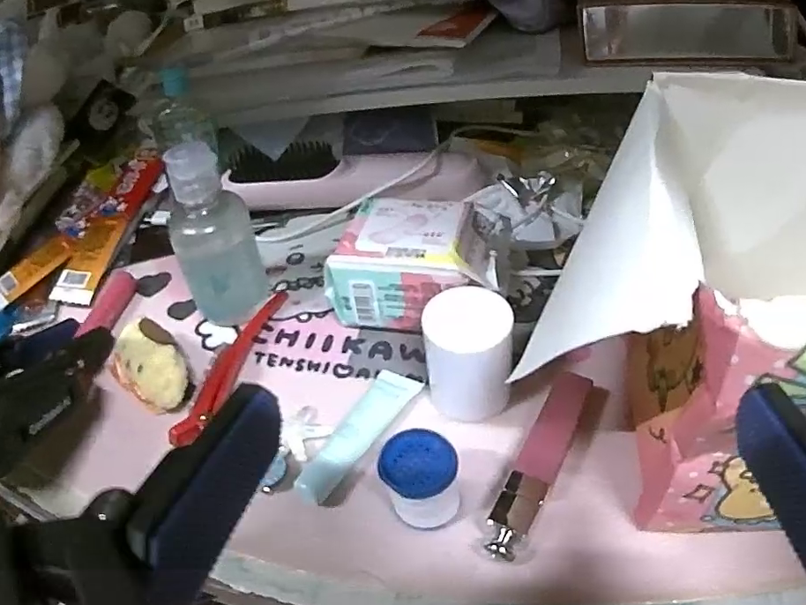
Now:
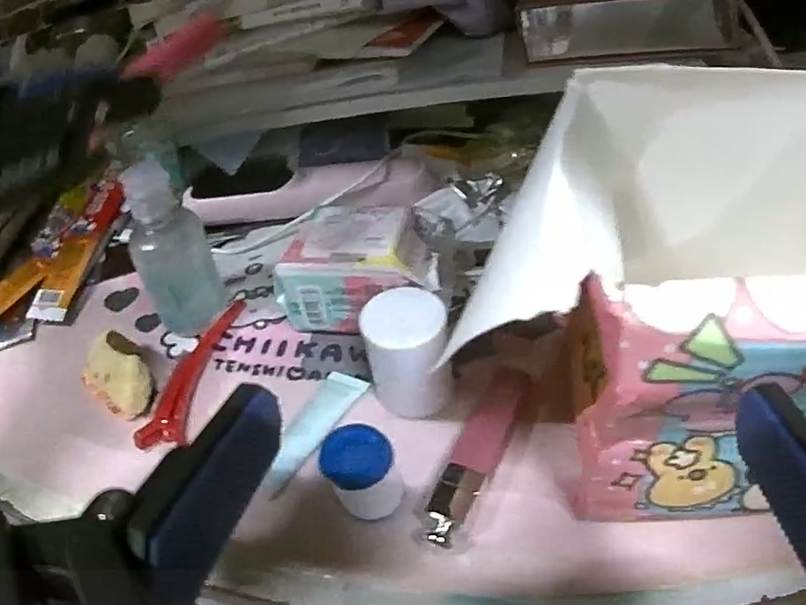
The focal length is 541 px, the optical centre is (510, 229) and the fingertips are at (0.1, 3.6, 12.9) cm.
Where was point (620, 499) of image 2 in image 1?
[688, 511]
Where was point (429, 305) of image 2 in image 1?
[498, 306]
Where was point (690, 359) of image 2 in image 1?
[796, 375]
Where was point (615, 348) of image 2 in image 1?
[724, 362]
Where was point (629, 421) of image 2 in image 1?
[719, 435]
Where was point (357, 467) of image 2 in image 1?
[418, 473]
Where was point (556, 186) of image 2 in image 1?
[655, 192]
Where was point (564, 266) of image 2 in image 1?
[666, 277]
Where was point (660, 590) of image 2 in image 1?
[715, 601]
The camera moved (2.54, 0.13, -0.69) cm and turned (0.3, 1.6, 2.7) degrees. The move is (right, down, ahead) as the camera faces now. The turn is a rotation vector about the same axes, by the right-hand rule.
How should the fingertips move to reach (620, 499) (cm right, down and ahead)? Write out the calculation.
In image 1: (688, 511)
Lens distortion: too large to triangulate
Estimated depth ≈ 18.2 cm
Right of the camera ≈ 4.1 cm
Down from the camera ≈ 10.2 cm
Offset = (right, down, depth) − fingertips = (4.1, 10.2, 18.2) − (0.1, 3.6, 12.9) = (4.0, 6.6, 5.3) cm
Between the fingers? no
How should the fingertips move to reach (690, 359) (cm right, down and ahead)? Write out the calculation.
In image 1: (796, 375)
Lens distortion: too large to triangulate
Estimated depth ≈ 13.1 cm
Right of the camera ≈ 4.6 cm
Down from the camera ≈ 3.4 cm
Offset = (right, down, depth) − fingertips = (4.6, 3.4, 13.1) − (0.1, 3.6, 12.9) = (4.5, -0.2, 0.2) cm
Between the fingers? maybe
